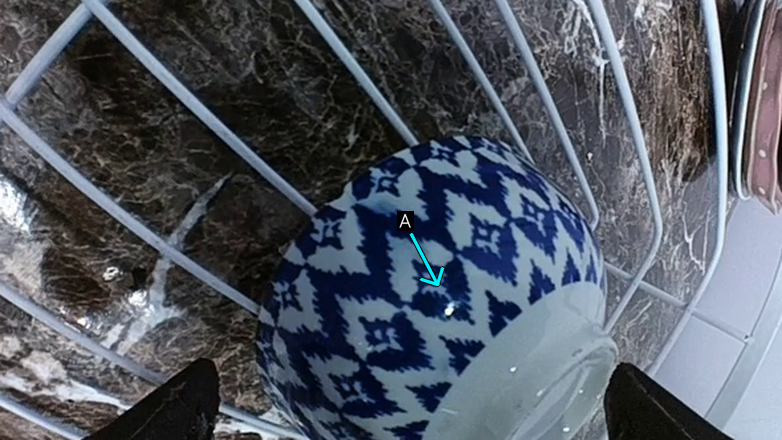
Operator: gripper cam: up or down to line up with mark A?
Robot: up
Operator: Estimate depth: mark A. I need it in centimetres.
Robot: 9.0
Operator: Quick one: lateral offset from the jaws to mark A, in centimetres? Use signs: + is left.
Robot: -0.5
